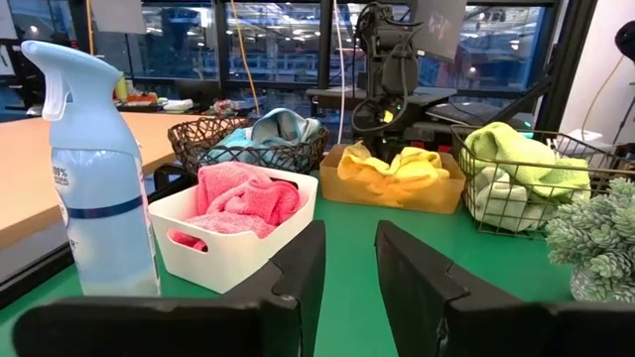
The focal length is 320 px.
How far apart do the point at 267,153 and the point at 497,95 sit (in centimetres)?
330.0

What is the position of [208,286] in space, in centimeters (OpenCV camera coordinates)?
(-12.2, 11.4, 35.1)

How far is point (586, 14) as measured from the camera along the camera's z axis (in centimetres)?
58.7

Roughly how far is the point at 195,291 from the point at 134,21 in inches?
136.03

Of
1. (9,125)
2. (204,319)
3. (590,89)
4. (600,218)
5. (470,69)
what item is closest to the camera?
(204,319)

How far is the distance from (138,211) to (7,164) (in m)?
0.644

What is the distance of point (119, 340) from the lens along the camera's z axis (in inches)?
1.43

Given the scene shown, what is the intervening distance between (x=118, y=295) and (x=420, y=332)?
0.276 m

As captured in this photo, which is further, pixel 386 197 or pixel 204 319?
pixel 386 197

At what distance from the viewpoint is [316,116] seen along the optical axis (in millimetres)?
1364

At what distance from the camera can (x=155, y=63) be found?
3301 mm

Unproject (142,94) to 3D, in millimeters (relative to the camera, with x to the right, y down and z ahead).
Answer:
(-1313, -645, 2355)

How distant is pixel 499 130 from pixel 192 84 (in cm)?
228.1

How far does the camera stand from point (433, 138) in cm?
105.6

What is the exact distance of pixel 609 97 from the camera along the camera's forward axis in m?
2.550

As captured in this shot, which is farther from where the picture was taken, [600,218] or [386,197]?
[386,197]

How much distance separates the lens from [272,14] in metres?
3.181

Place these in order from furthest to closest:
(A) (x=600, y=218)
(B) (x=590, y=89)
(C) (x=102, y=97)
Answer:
(B) (x=590, y=89), (A) (x=600, y=218), (C) (x=102, y=97)

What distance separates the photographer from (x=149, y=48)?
10.680 feet

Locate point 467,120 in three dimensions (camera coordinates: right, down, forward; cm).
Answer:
(47.1, -19.7, 102.1)

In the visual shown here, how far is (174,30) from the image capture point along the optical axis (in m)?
3.205

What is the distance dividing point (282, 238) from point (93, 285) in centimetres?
18.9

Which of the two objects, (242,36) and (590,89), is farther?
(242,36)
